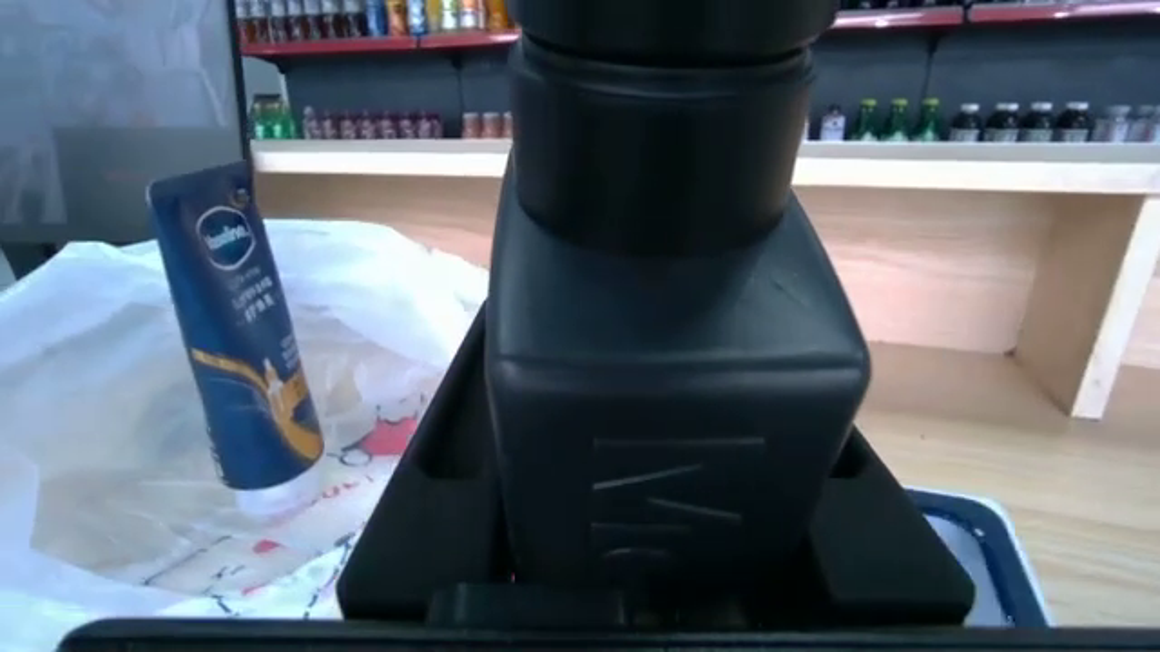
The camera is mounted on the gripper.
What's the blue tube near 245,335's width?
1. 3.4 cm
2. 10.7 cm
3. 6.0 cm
3.
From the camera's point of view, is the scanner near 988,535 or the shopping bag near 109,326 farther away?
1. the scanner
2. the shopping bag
2.
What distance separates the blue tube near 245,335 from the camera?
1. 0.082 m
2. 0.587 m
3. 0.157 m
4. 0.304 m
4.
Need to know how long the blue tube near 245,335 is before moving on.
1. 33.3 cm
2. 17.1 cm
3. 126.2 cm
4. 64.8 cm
2.
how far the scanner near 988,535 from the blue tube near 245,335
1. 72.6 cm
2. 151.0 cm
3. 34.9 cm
3.
